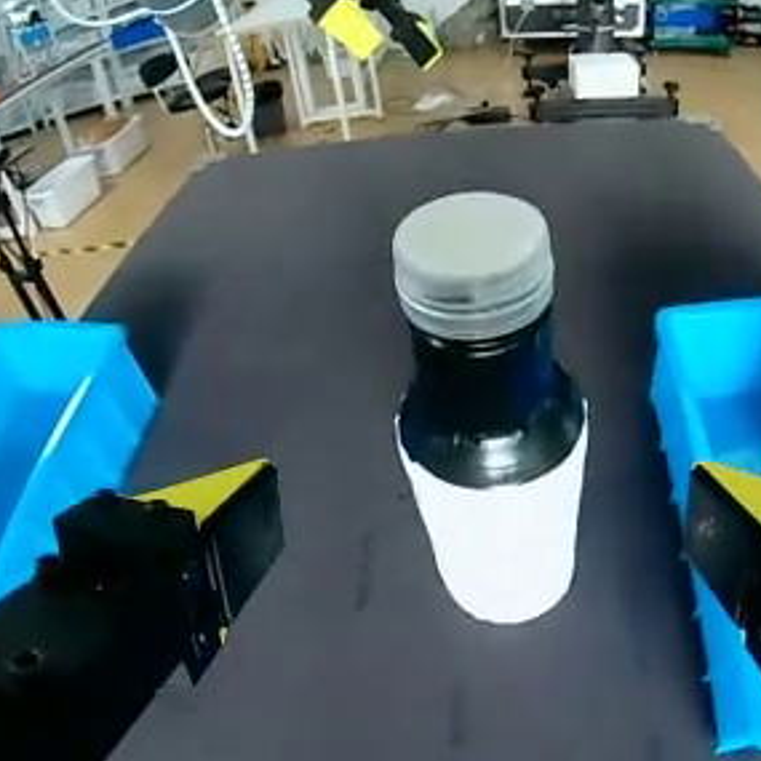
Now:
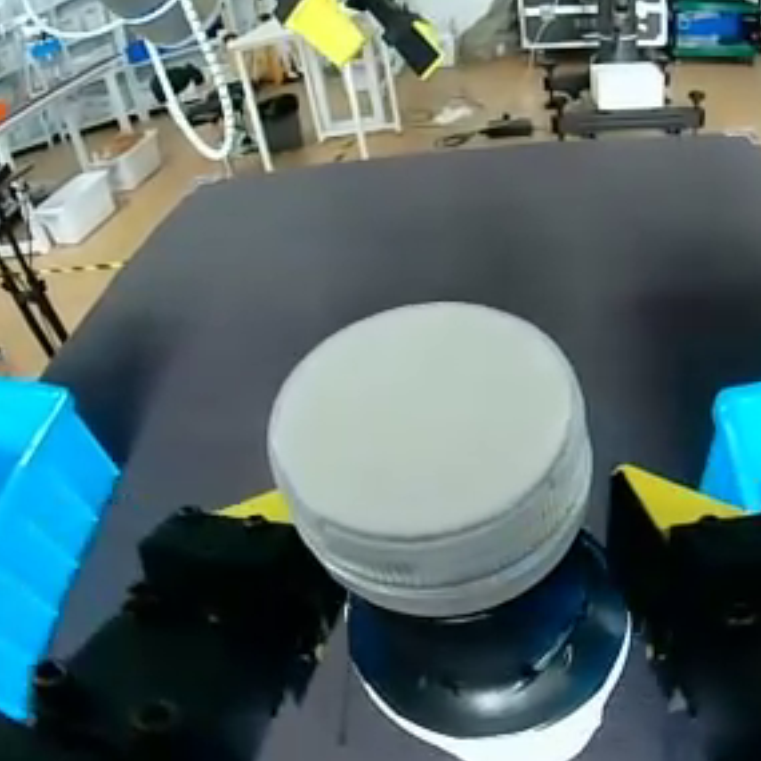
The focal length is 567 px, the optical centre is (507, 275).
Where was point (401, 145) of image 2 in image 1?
[384, 130]
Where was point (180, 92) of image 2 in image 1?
[167, 78]
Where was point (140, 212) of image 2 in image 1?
[130, 194]
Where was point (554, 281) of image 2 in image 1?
hidden
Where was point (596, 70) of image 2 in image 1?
[574, 60]
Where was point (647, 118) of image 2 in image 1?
[622, 107]
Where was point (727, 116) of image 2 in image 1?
[699, 106]
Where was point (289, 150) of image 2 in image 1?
[273, 135]
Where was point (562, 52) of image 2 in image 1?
[541, 41]
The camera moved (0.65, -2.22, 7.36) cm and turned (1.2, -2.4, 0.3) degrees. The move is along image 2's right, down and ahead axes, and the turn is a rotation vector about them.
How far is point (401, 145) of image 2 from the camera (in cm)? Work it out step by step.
Same point in image 1: (384, 130)
Lens distortion: small
Corrected for the turn = (384, 130) rotated by (-1.2, 2.4, -0.3) degrees = (409, 144)
Shift in x = 409 - 401 = 8 px, too small to triangulate
Depth ≈ 262.7 cm
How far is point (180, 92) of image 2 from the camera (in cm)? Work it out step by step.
Same point in image 1: (167, 78)
Lens distortion: too large to triangulate
Depth ≈ 218.9 cm
